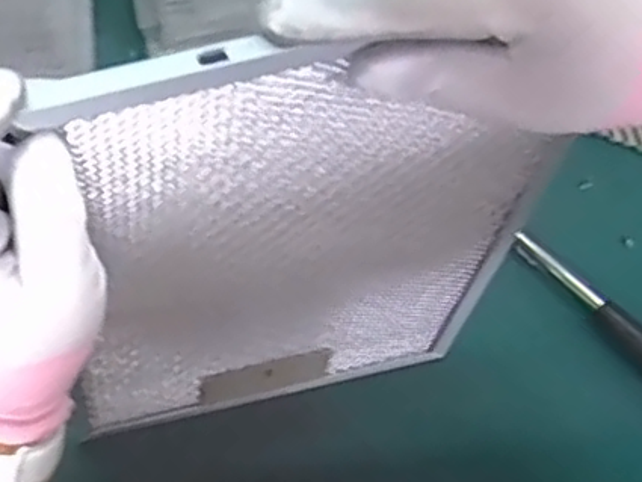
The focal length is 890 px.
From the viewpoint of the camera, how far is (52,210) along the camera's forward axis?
0.957ft

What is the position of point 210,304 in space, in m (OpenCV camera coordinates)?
(-0.058, 0.033, 0.460)

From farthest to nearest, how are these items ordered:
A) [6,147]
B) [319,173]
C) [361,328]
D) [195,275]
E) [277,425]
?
[277,425] > [361,328] > [195,275] > [319,173] > [6,147]

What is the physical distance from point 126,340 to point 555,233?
38.7 cm

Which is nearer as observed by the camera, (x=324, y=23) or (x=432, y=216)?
(x=324, y=23)

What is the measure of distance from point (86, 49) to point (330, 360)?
332 millimetres

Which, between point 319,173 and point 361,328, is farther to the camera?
point 361,328

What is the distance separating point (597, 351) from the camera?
65.4 cm

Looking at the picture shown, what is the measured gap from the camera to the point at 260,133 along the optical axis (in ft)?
1.11

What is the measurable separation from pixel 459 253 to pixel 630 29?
221mm

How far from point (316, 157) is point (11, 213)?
13.2 centimetres

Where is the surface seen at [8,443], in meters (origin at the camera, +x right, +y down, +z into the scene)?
(-0.119, 0.077, 0.324)

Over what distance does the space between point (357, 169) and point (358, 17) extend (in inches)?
4.64

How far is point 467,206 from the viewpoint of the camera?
0.47m

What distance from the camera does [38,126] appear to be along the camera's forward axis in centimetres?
27.8

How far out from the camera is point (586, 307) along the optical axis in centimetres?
65.8

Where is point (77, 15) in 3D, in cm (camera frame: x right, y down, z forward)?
(-20.0, -18.5, 72.0)

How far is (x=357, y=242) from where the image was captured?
46.2 centimetres

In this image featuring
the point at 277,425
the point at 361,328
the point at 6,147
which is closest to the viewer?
the point at 6,147

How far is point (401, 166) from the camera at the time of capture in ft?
1.33

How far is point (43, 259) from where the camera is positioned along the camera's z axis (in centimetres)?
29.6

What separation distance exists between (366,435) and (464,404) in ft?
0.24

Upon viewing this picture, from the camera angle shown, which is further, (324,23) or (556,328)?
(556,328)
